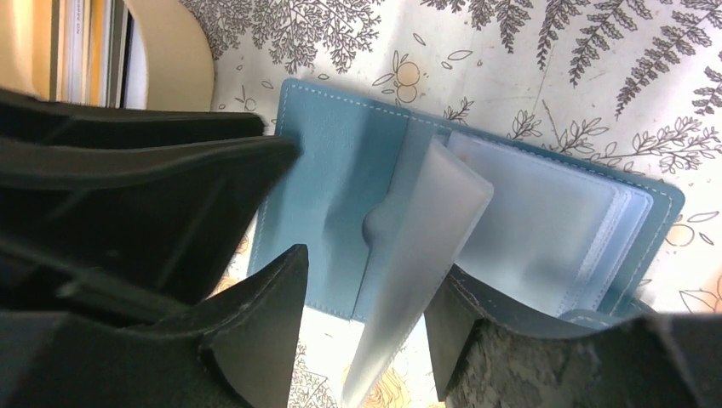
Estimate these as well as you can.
### What is the separation between the fingertips and the light-blue card holder at 567,263? Use a full sentence.
The straight-line distance between the gripper tips and the light-blue card holder at 567,263 is 8.1 centimeters.

